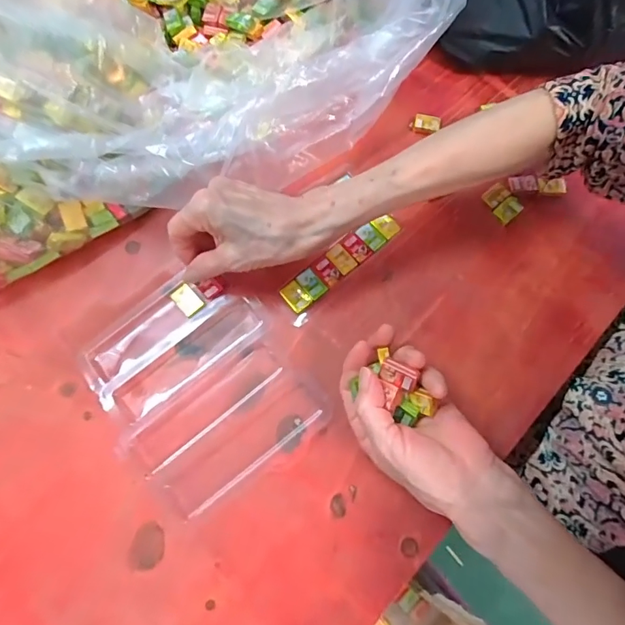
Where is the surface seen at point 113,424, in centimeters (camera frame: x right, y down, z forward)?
(-15.2, 8.3, 36.3)

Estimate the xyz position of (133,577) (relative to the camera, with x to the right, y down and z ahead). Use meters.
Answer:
(-0.122, 0.180, 0.339)

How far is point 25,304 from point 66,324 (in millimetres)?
42

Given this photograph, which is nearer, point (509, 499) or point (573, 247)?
point (509, 499)

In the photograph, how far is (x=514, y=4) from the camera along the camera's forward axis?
1.170 ft

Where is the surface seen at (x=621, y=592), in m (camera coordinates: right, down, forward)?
(0.199, 0.176, 0.291)

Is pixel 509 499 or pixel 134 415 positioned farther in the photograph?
pixel 134 415

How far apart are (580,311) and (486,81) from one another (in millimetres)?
255

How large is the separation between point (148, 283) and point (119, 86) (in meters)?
0.181

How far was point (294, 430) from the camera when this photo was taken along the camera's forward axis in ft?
1.153

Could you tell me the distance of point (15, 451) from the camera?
0.368m

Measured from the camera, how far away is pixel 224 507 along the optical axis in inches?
13.54

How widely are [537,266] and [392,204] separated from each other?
0.539ft

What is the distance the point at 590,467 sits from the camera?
1.181 ft

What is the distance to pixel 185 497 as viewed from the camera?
0.345 m

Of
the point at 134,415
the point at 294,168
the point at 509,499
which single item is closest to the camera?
the point at 509,499

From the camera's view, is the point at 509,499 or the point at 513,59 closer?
the point at 509,499

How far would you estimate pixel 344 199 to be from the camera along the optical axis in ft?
0.982

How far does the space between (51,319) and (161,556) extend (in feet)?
0.676

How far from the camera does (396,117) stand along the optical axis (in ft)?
1.372

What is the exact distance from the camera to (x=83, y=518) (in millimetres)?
350

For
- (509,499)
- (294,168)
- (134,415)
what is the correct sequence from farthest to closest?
(294,168) → (134,415) → (509,499)

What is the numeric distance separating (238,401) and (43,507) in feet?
0.516
